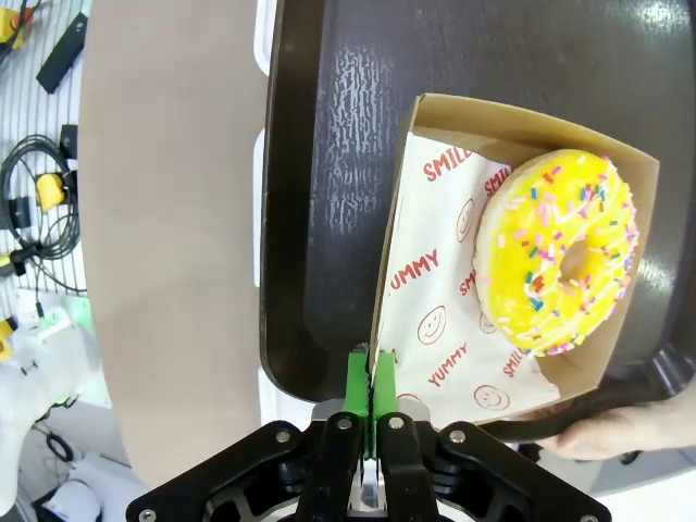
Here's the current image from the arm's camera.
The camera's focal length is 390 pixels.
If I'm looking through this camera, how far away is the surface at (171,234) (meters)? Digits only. 0.426
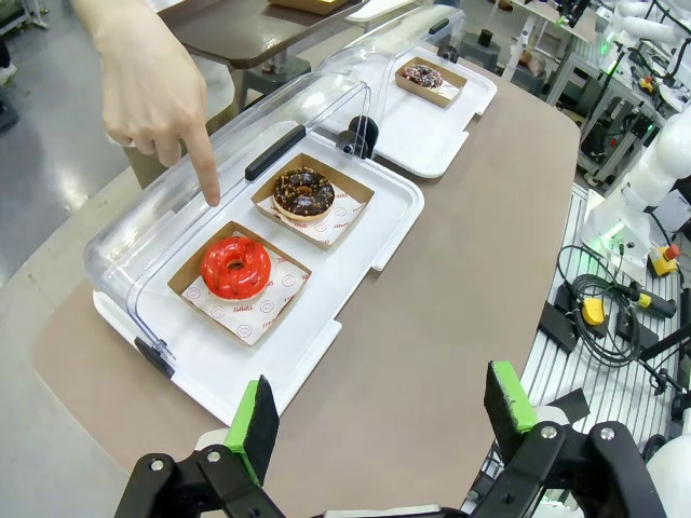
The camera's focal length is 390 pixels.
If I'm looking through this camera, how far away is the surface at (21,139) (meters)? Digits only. 1.760
